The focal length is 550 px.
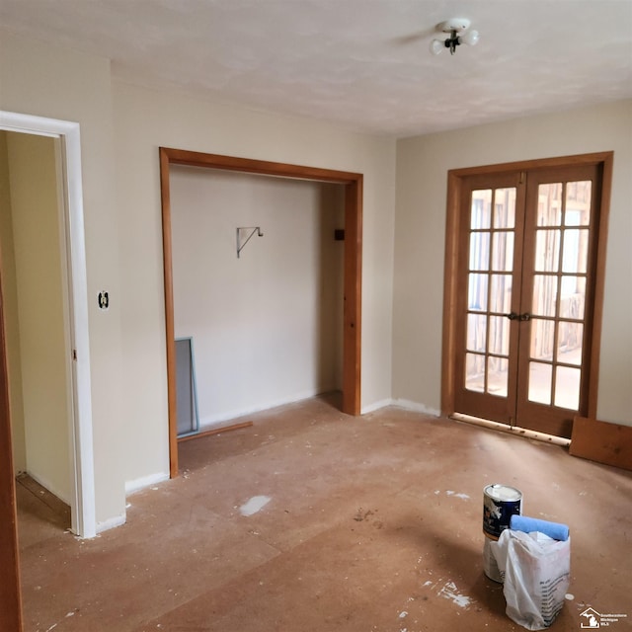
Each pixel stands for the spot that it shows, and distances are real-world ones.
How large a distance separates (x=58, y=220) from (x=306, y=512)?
2127 millimetres

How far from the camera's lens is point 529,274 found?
14.4 feet

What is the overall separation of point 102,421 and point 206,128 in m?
2.00

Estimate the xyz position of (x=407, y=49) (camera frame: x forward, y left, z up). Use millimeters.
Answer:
(2709, -448, 1306)

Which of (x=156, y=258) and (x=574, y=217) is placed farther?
(x=574, y=217)

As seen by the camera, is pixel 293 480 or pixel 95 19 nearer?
pixel 95 19

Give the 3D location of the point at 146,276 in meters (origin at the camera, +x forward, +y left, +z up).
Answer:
(3.47, 1.07, 0.25)

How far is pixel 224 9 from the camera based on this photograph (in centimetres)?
225

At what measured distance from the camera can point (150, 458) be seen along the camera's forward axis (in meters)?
3.60

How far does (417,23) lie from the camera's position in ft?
7.86

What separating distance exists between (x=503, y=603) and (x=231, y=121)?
328 cm

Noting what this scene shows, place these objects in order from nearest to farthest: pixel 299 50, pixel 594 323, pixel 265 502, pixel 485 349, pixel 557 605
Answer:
pixel 557 605 < pixel 299 50 < pixel 265 502 < pixel 594 323 < pixel 485 349

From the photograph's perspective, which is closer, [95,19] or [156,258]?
[95,19]

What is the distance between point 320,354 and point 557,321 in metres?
2.41

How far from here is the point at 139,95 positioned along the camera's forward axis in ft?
11.0

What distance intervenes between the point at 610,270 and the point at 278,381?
3.04 meters

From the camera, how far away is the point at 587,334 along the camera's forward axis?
4117mm

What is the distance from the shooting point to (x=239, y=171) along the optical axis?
13.2 ft

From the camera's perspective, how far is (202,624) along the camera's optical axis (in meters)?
2.29

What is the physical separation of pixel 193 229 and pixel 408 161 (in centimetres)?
203

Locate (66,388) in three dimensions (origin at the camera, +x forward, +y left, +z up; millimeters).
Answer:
(3010, 1359, -396)

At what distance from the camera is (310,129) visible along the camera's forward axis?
14.2 ft

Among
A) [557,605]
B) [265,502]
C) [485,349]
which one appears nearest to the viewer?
[557,605]
